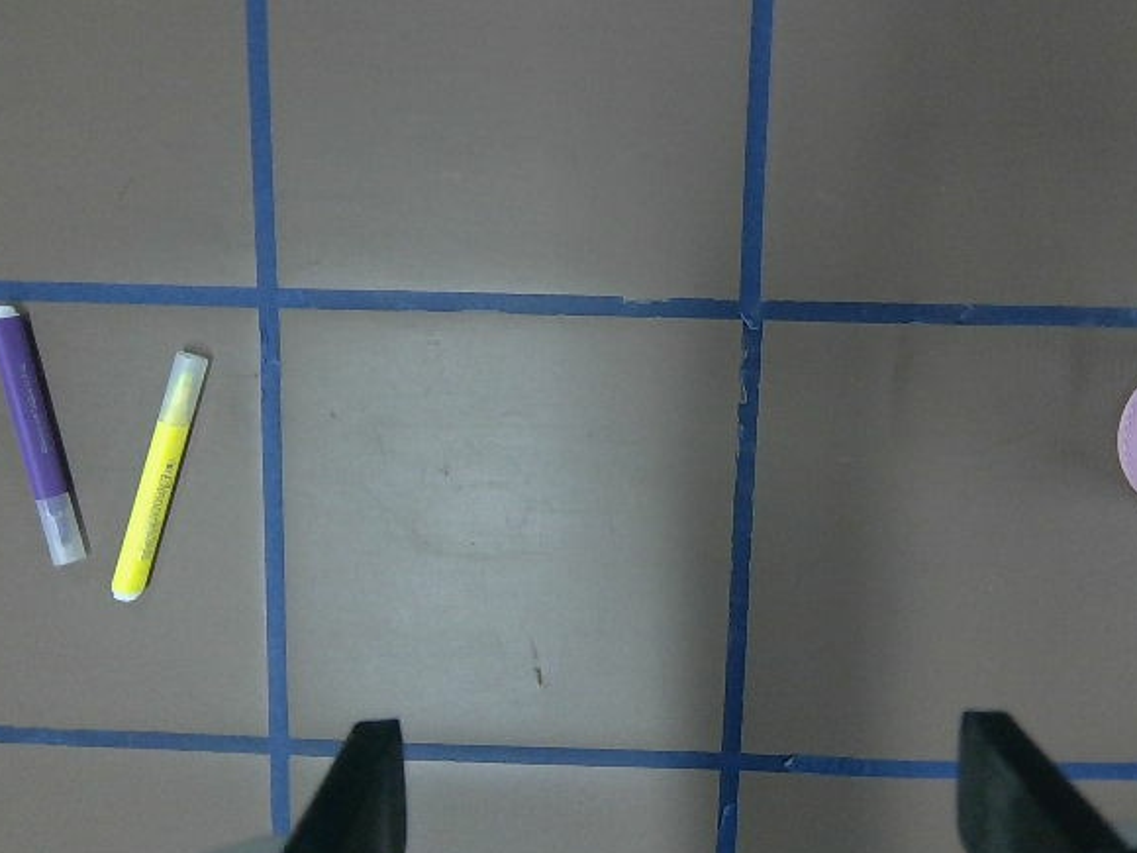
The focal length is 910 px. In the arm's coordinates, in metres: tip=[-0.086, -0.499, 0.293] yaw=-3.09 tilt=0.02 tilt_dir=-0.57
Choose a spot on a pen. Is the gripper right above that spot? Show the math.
Pen: pixel (14, 348)
Where the gripper would land: (642, 460)
Offset right in the picture ≈ -0.310 m
Offset up in the picture ≈ 0.063 m
Picture right, in the arm's axes = (cos(yaw), sin(yaw)) = (cos(-3.09), sin(-3.09)) = (-0.999, -0.052)
Picture up, in the arm's axes = (-sin(yaw), cos(yaw)) = (0.052, -0.999)
Move = offset right × picture right + offset up × picture up = -0.310 × (-0.999, -0.052) + 0.063 × (0.052, -0.999) = (0.313, -0.047) m
Target = tip + move = (-0.086, -0.499) + (0.313, -0.047) = (0.227, -0.546) m
Length of the move = √(0.313² + (-0.047)²) = 0.317 m
Lined up (within 0.02 m)? 0.317 ≥ 0.02, so no
